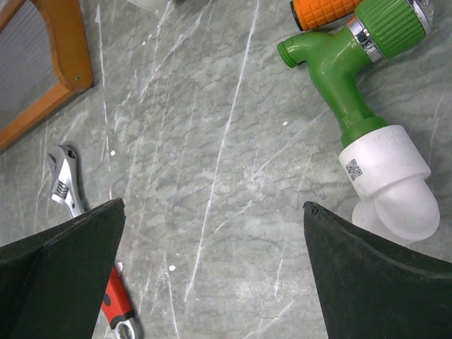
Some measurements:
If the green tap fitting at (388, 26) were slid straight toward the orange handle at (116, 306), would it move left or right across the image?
left
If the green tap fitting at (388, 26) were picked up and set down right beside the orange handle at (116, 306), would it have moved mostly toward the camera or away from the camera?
away from the camera
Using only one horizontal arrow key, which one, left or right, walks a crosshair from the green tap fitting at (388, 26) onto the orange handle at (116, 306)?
left
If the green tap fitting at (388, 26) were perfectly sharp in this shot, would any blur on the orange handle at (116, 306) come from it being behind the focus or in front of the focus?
behind the focus
